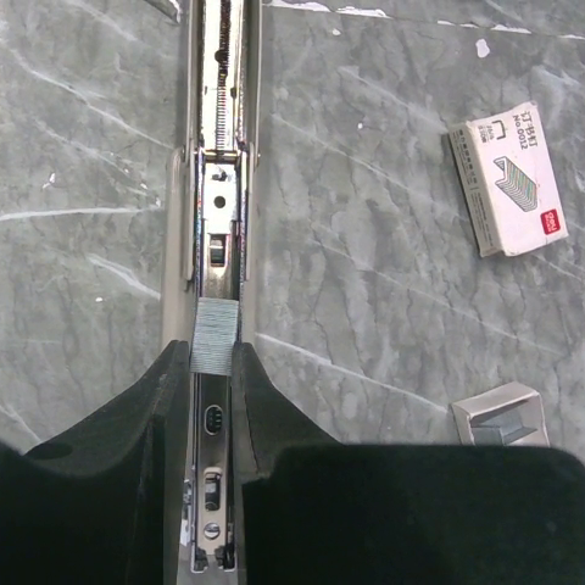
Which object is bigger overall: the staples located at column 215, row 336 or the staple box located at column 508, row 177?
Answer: staple box
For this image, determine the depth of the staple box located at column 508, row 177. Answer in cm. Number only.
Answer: 19.5
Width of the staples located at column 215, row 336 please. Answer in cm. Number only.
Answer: 1.2
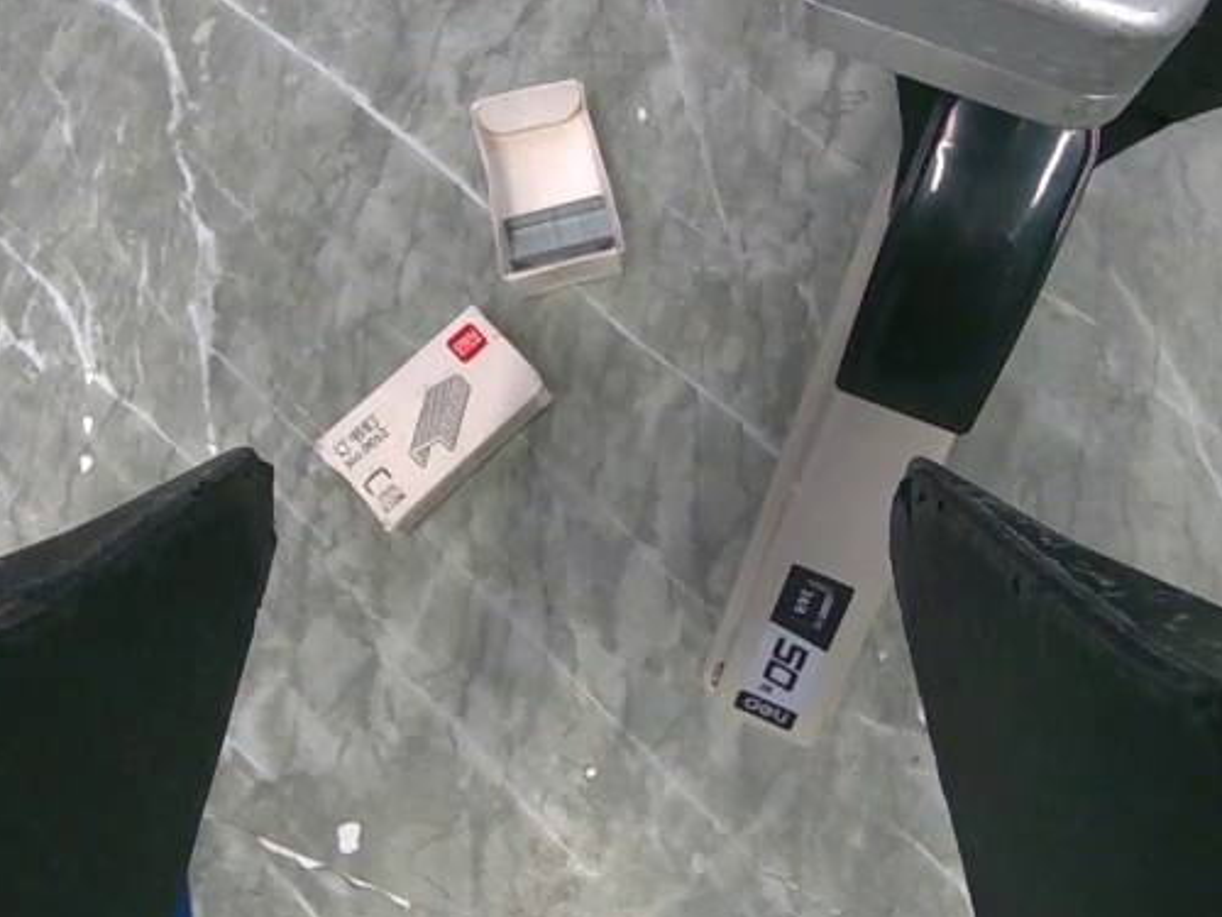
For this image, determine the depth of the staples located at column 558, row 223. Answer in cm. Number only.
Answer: 28.7
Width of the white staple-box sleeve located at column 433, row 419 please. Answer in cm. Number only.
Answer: 3.1
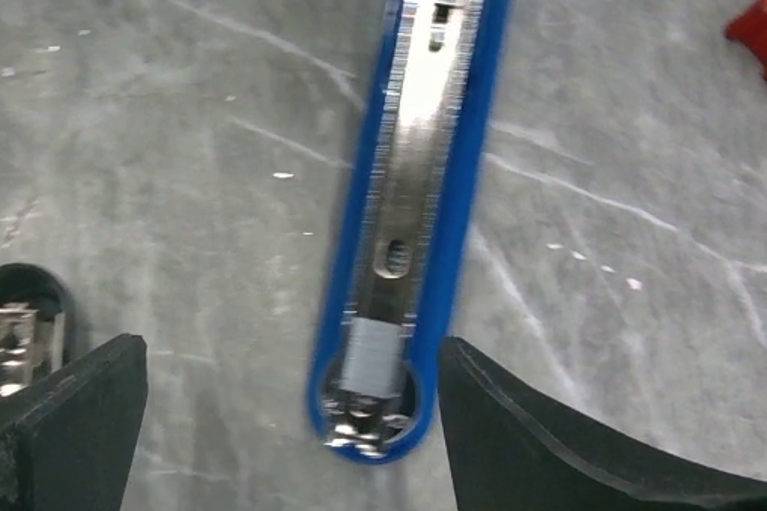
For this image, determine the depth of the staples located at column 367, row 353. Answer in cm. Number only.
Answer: 17.7
